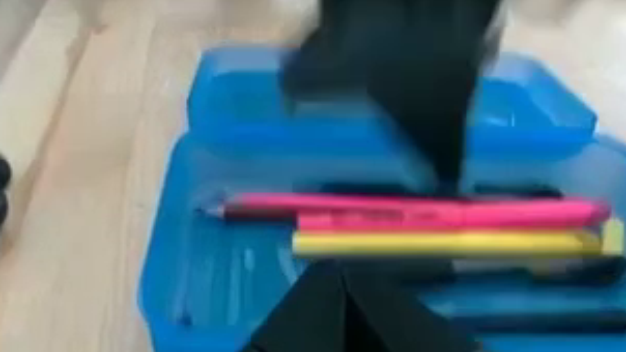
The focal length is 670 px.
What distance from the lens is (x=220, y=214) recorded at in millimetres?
315

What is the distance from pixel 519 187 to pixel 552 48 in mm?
214

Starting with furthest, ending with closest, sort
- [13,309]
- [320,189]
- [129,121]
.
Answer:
[129,121]
[320,189]
[13,309]

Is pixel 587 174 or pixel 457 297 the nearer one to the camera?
pixel 457 297

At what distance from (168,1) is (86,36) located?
3.56 inches

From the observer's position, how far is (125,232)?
0.306 metres

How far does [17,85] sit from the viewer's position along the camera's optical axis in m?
0.414

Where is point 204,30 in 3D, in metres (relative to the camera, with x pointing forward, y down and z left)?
(0.502, -0.110, 0.083)

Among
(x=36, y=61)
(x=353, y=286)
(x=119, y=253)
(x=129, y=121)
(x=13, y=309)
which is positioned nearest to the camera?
(x=353, y=286)

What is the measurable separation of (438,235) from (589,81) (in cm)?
22.9

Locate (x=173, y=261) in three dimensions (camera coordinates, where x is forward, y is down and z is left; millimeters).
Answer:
(273, 35, 58)

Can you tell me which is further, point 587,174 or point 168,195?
point 587,174

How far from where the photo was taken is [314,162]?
13.16 inches

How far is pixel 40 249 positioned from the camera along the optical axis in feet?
0.961

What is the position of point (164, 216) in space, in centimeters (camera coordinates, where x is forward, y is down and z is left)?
(27.1, 1.6, 6.1)

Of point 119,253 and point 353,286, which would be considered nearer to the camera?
point 353,286

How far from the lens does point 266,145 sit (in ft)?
1.072

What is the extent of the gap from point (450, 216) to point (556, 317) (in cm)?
6.1

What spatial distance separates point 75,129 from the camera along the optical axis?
14.85 inches

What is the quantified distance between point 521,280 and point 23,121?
0.284 meters

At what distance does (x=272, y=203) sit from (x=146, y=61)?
194 mm

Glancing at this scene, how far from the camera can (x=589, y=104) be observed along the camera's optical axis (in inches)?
17.28

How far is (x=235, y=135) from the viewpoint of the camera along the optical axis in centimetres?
32.2
